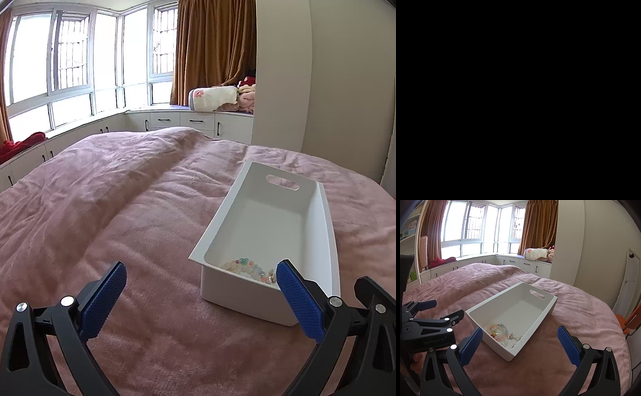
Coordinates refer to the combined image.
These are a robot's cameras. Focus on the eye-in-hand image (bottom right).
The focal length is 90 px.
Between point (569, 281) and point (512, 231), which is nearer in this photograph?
point (569, 281)

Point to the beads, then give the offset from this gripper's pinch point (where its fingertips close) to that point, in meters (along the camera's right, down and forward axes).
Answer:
(499,332), offset (-0.073, 0.075, 0.170)

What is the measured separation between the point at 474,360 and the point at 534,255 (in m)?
1.700

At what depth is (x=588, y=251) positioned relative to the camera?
84.8 cm

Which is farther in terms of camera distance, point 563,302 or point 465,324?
point 563,302

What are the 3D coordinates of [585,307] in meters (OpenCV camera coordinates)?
(0.386, 0.044, 0.453)

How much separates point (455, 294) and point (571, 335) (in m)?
0.575

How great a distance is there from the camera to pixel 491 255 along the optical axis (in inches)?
75.64

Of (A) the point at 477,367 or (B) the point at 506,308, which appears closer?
(A) the point at 477,367

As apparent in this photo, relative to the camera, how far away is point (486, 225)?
74.94 inches

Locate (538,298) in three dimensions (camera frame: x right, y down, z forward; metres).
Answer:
(0.080, -0.010, 0.413)

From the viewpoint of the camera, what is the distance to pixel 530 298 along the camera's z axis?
0.441 m

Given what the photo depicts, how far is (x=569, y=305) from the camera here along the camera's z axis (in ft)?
1.508

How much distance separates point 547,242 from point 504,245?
1.432m

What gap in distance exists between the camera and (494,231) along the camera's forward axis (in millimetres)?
2271

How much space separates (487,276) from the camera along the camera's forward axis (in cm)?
60.0

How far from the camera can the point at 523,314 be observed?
392 millimetres

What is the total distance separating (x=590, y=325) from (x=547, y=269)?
4.524 ft
